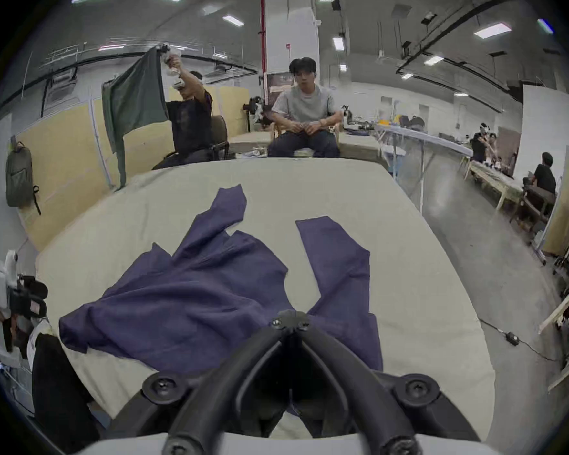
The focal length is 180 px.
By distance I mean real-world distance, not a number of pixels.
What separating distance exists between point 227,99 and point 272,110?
1887 mm

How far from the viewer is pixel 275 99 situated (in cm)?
320.3

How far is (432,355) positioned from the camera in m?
0.16

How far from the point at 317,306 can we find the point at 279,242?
0.569 ft

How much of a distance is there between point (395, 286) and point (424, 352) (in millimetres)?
131

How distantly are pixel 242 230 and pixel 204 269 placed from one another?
0.14m

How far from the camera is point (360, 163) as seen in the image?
87.1 cm

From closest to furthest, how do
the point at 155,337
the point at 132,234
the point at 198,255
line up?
the point at 155,337, the point at 198,255, the point at 132,234

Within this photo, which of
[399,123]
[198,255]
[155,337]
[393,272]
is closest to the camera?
[155,337]

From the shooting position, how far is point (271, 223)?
46.1 cm

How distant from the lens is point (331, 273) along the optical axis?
0.32 meters

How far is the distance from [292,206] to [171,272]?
14.10 inches

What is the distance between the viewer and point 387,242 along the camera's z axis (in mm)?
375

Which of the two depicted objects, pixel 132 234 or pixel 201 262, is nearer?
pixel 201 262

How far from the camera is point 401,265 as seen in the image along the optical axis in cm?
31.4

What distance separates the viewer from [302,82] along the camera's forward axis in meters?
1.15

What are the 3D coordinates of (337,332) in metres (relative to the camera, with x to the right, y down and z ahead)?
(0.073, 0.148, 0.224)

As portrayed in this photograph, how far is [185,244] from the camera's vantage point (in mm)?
392

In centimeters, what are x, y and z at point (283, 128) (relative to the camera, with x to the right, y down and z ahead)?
(-1.8, -81.2, 137.3)

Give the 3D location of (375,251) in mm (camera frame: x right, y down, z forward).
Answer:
(192, 50, 353)

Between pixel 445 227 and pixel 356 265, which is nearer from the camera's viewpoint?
pixel 356 265

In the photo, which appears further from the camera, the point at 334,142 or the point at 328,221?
the point at 334,142

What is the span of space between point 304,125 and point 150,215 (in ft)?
3.88
